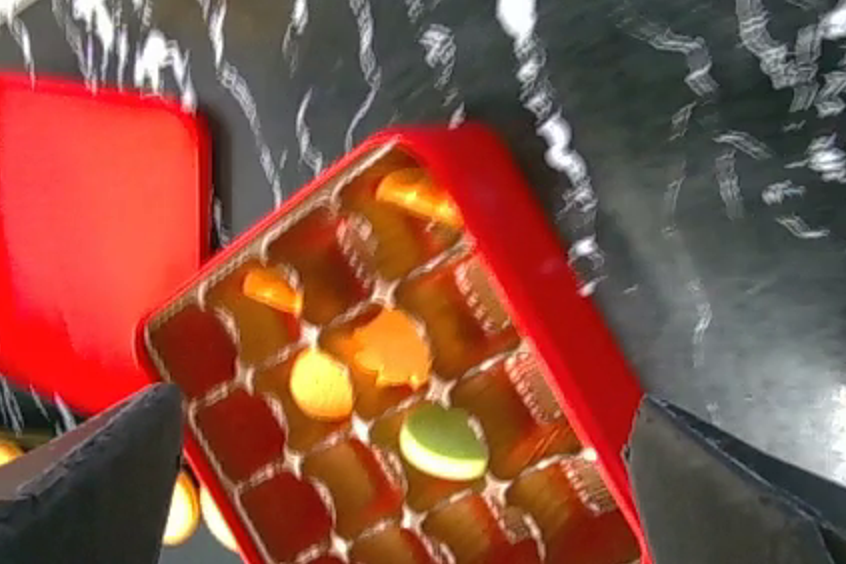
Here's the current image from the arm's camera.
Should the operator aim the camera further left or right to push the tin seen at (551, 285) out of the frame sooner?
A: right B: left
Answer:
B
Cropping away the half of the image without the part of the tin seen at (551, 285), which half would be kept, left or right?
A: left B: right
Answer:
B
